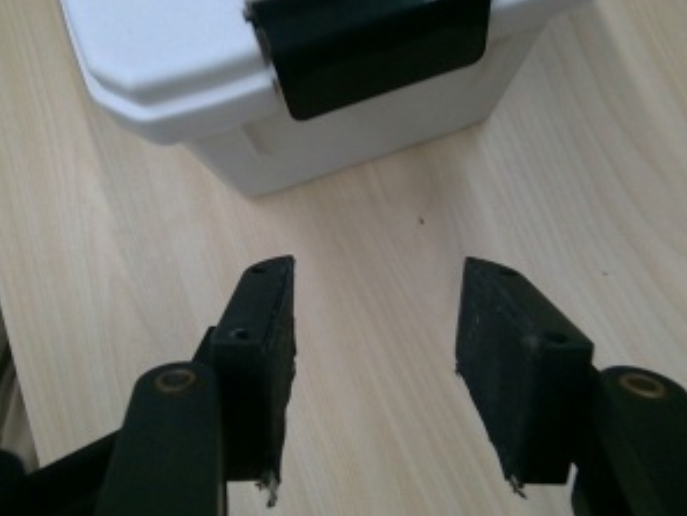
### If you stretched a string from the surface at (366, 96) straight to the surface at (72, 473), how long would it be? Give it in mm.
139 millimeters.

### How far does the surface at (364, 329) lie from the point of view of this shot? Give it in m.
0.276 meters.

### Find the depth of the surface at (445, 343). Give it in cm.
27.3 centimeters.

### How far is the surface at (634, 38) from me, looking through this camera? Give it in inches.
11.7 inches.

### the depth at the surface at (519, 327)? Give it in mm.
77 millimeters.

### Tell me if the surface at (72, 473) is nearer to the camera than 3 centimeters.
No.

